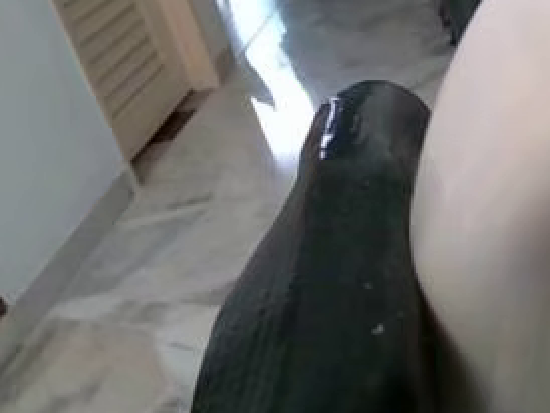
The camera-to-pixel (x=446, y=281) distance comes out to 6.1 centimeters.
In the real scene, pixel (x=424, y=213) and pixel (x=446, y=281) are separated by 0.5 centimeters, point to point.
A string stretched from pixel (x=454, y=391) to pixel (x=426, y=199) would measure 1.7 centimeters.
